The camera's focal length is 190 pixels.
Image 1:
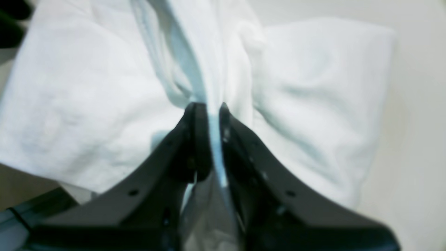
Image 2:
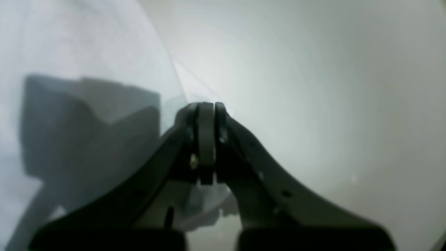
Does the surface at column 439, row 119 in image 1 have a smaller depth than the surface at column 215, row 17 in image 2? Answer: nope
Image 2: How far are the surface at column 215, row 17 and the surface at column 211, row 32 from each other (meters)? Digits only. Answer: 0.008
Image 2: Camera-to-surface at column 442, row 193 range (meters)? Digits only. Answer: 0.208
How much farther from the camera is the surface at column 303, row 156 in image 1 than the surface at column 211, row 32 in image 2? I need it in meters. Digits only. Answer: 0.028
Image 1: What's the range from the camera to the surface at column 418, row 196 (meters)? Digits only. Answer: 0.157
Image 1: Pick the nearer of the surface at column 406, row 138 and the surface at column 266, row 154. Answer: surface at column 266, row 154
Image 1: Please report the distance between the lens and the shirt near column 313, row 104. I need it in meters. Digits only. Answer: 0.141
